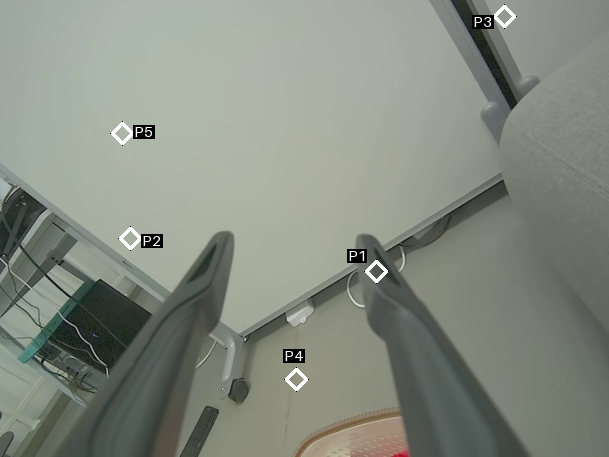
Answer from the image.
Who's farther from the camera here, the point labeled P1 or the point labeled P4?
The point labeled P4.

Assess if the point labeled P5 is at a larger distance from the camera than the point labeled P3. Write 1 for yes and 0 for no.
1

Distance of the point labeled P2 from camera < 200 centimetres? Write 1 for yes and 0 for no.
1

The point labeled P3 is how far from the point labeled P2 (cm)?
~100.0 centimetres.

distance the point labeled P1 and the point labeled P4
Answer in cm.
~85.1 centimetres.

